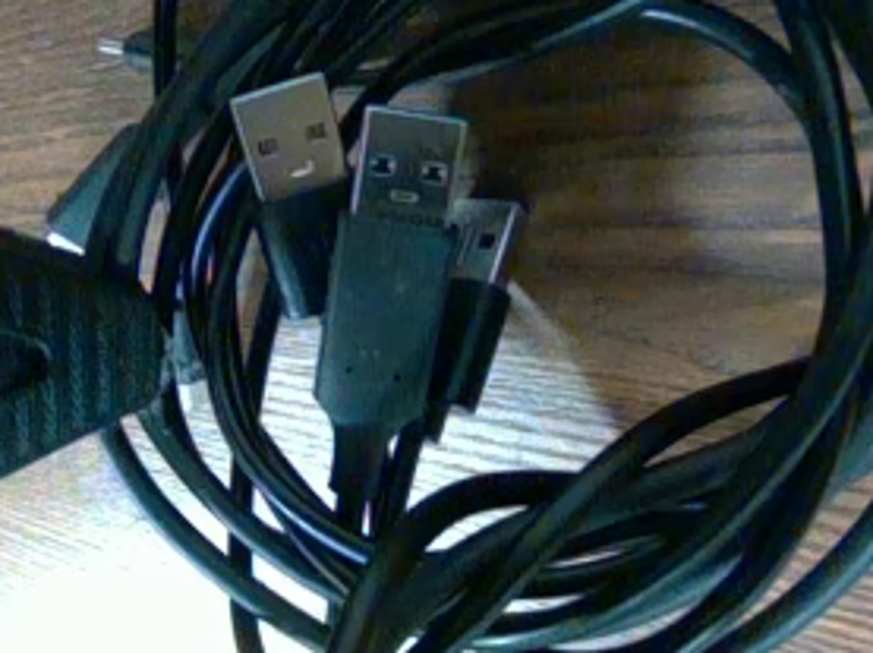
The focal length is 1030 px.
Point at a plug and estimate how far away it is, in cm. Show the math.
Pixel: (285, 118)
Opposite edges: (279, 88), (326, 303)
Size in the image = sqrt((326 - 279)**2 + (303 - 88)**2) = 220 px
Real size ~ 2.7 cm
Depth = focal length * real size / size in the image = 1030 * 2.7 / 220 = 12.6 cm
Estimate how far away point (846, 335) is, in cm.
9.8
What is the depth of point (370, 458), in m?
0.133
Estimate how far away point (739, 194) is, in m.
0.123
